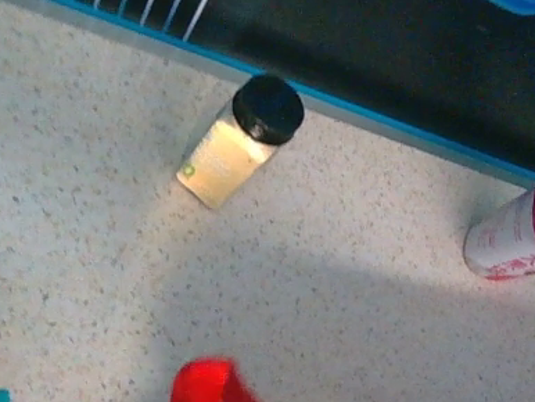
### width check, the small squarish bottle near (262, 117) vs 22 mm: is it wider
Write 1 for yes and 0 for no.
1

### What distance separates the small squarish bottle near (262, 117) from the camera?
Roughly 313 mm.

